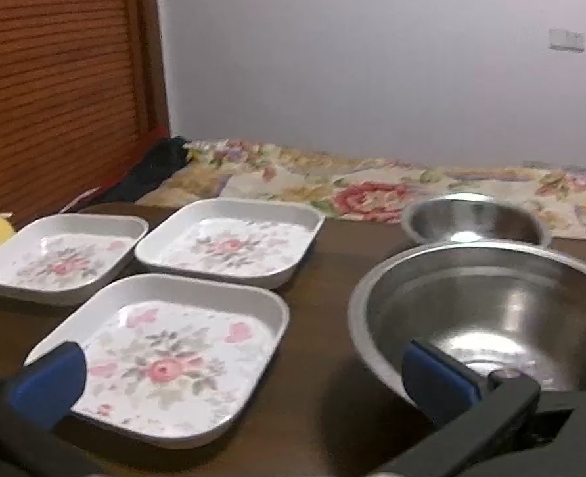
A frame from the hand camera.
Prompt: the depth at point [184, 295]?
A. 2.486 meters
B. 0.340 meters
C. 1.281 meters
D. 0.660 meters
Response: B

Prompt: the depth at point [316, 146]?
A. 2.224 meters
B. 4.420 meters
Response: A

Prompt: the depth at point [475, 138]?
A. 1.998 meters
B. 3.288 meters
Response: A

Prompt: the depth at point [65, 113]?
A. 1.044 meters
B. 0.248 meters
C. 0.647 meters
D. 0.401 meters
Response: A

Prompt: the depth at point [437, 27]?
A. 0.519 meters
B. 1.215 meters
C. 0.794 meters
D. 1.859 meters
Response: D

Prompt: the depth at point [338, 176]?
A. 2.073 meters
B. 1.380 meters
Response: B

